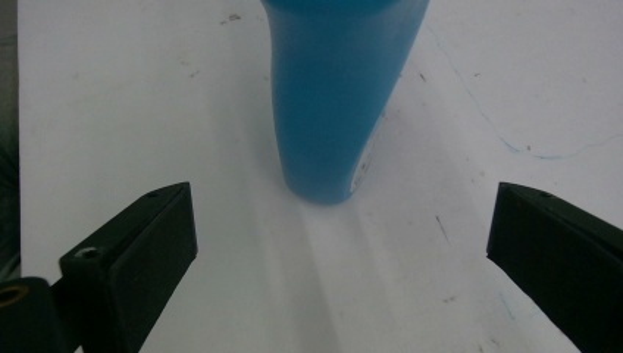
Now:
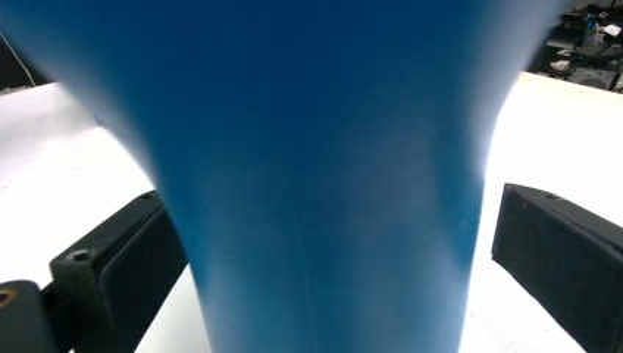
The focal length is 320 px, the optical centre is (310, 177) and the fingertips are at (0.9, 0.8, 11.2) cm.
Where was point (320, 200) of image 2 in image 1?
[339, 42]
